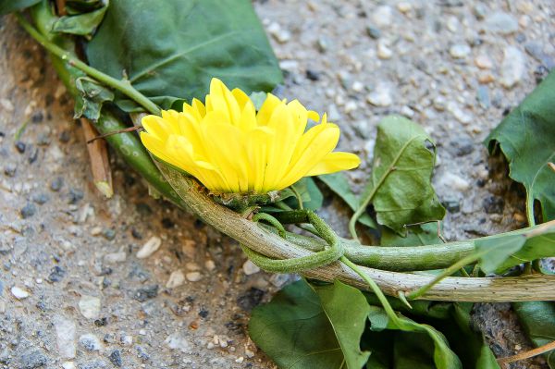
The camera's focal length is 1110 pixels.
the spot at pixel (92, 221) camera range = 26.6 centimetres
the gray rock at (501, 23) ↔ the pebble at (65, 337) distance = 13.8 centimetres
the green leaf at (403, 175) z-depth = 25.8 centimetres
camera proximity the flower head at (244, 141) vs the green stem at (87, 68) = the flower head
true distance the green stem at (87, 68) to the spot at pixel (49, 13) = 2.0 centimetres
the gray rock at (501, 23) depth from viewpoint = 29.1 centimetres
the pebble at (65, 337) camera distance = 24.7 centimetres
